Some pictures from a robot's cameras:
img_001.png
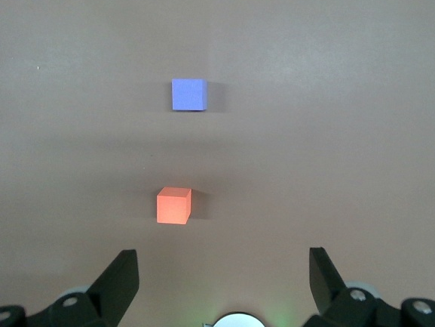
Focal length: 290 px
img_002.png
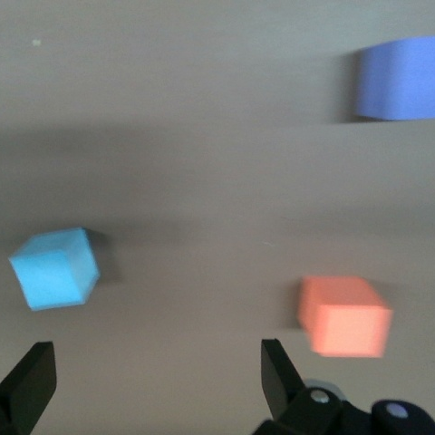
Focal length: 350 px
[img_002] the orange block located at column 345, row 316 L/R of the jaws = Right
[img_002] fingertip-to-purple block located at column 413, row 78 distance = 276 millimeters
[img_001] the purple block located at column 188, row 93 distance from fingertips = 448 millimeters
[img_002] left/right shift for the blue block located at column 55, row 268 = 111 millimeters left
